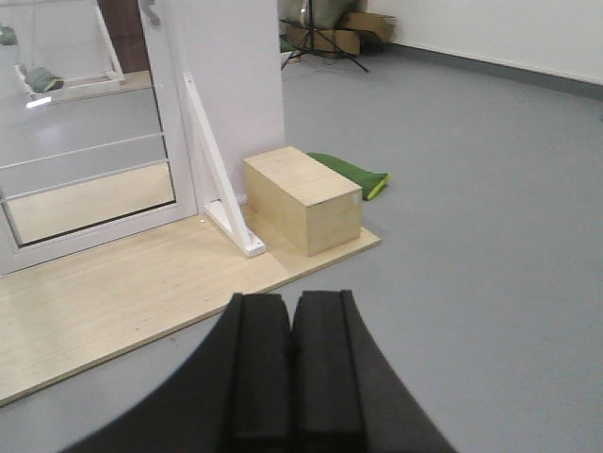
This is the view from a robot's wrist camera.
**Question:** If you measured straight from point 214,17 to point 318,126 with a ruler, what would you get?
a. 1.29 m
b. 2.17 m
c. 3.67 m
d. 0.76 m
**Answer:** a. 1.29 m

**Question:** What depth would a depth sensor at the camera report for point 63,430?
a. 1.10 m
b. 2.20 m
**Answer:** a. 1.10 m

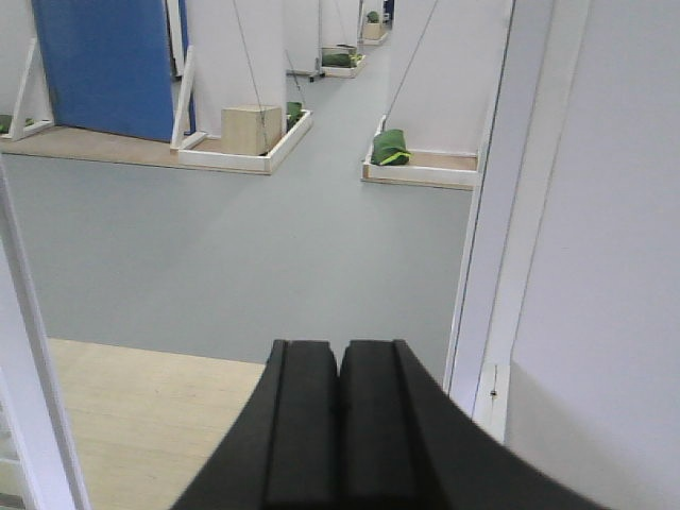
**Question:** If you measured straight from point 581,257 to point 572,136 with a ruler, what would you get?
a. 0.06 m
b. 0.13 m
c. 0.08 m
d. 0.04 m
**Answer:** b. 0.13 m

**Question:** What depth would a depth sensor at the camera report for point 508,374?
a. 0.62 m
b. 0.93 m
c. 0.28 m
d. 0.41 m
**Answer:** a. 0.62 m

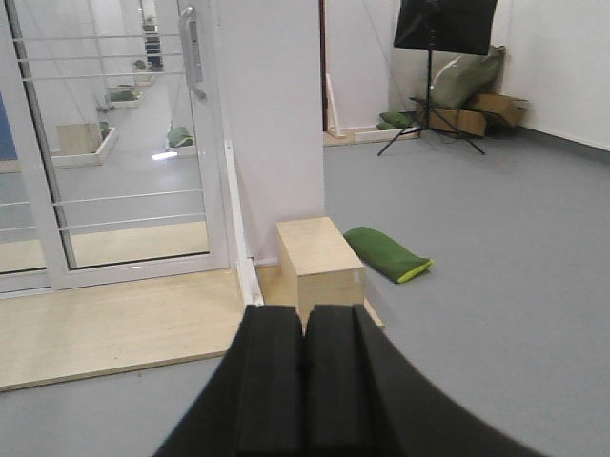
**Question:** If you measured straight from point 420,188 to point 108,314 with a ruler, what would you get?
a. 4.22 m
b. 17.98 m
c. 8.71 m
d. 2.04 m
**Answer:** d. 2.04 m

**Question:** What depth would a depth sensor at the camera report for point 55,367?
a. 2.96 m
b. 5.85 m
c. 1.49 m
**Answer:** c. 1.49 m

